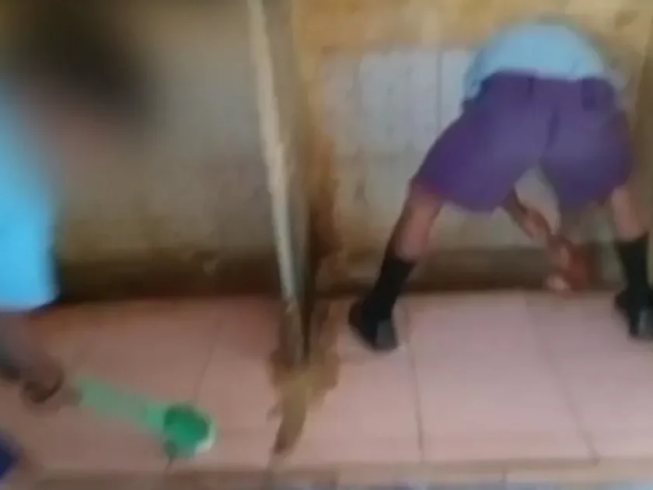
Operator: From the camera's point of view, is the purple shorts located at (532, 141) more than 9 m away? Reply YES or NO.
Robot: NO.
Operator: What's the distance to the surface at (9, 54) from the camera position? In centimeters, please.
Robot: I'd estimate 317.6 cm.
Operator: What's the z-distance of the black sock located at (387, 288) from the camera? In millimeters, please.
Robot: Around 3741 mm.
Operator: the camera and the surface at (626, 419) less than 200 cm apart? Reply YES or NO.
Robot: NO.
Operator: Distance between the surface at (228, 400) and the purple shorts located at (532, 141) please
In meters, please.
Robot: 0.870 m
